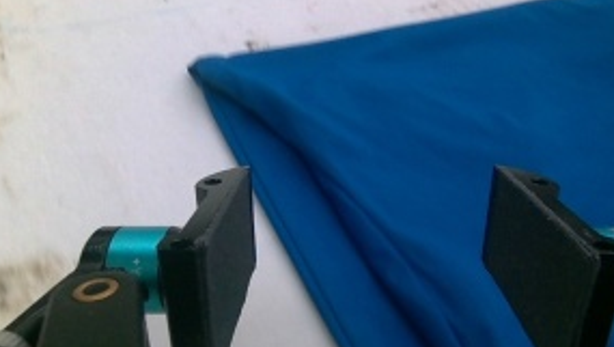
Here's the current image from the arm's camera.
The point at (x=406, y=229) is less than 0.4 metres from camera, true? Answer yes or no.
yes
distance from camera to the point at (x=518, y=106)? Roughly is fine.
0.25 metres
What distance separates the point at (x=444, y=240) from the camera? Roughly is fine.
0.19 metres
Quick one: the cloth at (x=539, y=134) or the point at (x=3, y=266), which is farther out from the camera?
the cloth at (x=539, y=134)
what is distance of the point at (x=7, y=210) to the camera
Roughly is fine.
0.17 metres
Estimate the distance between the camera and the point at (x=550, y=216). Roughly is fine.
0.08 metres
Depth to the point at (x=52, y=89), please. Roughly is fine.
0.21 metres
